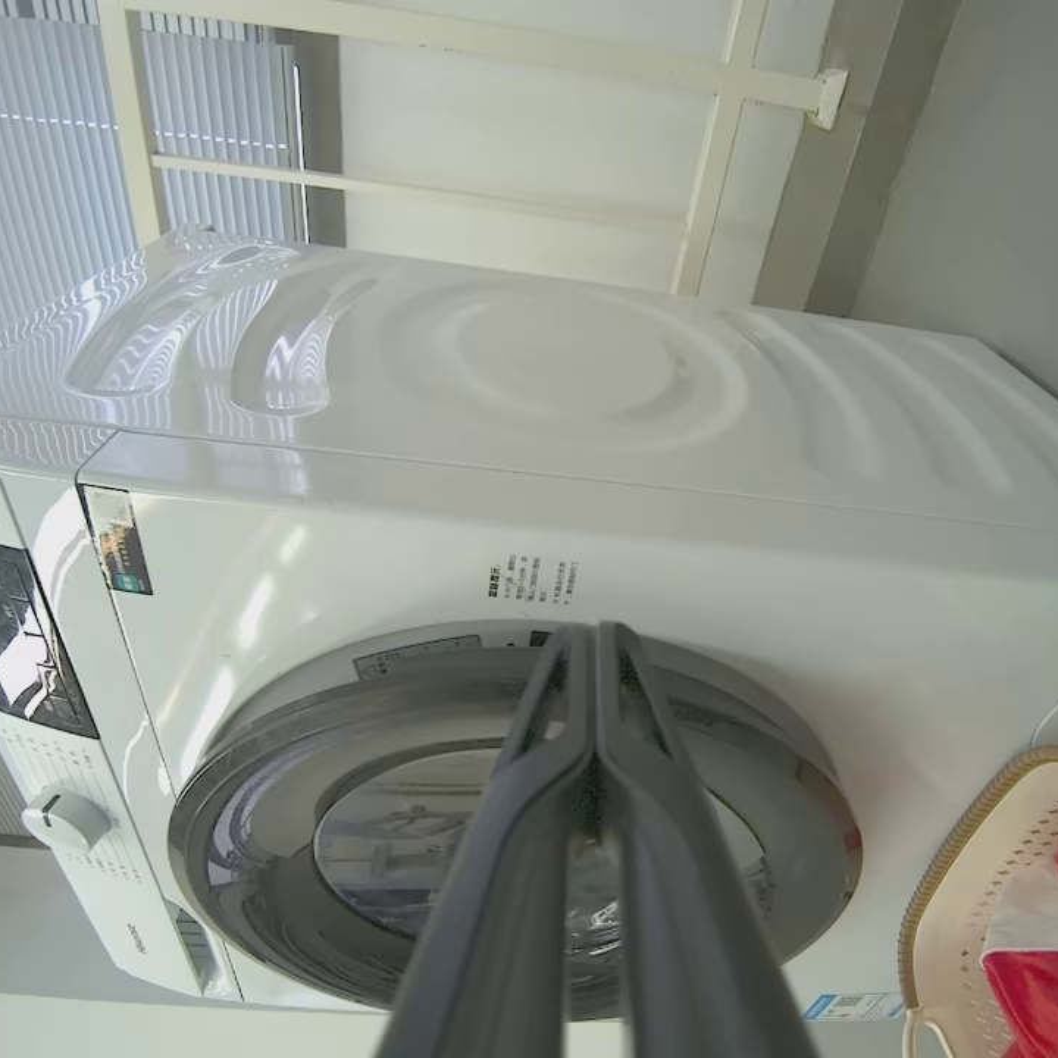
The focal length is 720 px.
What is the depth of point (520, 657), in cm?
40.6
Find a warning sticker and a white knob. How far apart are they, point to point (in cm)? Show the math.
Warning sticker: pixel (110, 509), depth ≈ 37.4 cm
White knob: pixel (65, 820), depth ≈ 50.3 cm
Offset in the image plane ≈ 23.6 cm
Depth offset = 50.3 − 37.4 = 12.9 cm
Distance = √(offset in the image plane² + depth offset²) = √(23.6² + 12.9²) = 26.9 cm
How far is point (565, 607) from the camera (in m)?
0.408
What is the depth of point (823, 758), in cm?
47.0
